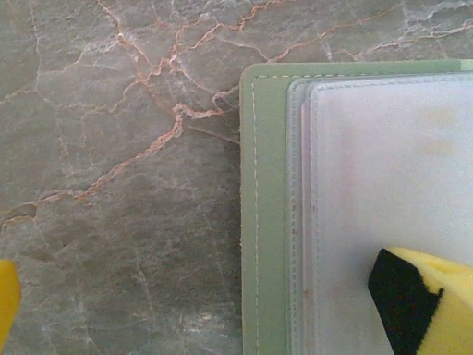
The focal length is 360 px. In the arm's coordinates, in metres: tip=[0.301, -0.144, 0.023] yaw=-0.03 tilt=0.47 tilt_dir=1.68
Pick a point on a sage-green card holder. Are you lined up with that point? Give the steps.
Sage-green card holder: at (267, 217)
Going straight down, the gripper lands at: (198, 251)
Error right in the picture ≈ 0.020 m
Error up in the picture ≈ 0.011 m
Picture right, in the arm's axes = (cos(yaw), sin(yaw)) = (cos(-0.03), sin(-0.03)) = (1.000, -0.030)
Picture up, in the arm's axes = (-sin(yaw), cos(yaw)) = (0.030, 1.000)
Move = error right × picture right + error up × picture up = 0.020 × (1.000, -0.030) + 0.011 × (0.030, 1.000) = (0.020, 0.010) m
Goal = tip + move = (0.301, -0.144) + (0.020, 0.010) = (0.321, -0.134) m
Length of the move = √(0.020² + 0.010²) = 0.022 m
Lined up (within 0.02 m)? 0.022 ≥ 0.02, so no
